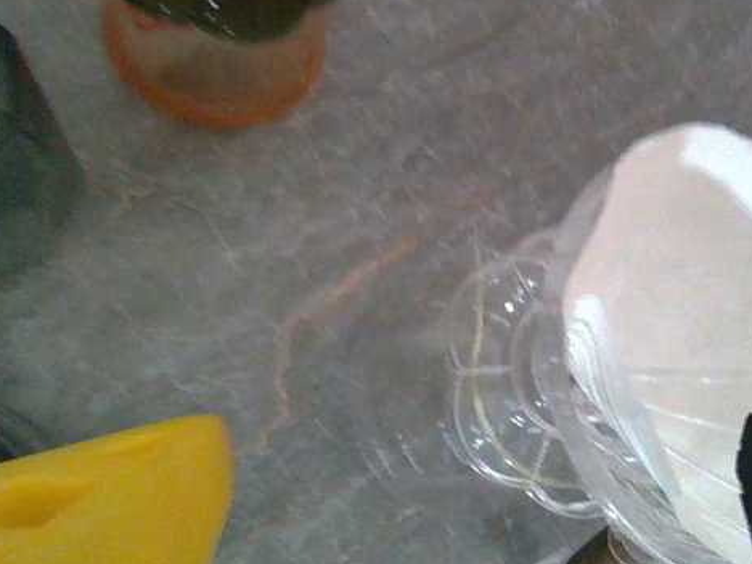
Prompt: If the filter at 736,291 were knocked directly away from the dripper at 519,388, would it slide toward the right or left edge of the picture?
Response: Right.

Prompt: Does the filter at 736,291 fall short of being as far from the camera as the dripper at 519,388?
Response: Yes.

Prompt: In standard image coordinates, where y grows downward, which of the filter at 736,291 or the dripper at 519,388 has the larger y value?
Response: The dripper.

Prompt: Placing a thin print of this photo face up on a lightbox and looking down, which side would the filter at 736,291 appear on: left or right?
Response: Right.

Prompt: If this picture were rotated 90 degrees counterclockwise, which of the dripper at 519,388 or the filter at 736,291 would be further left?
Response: The filter.

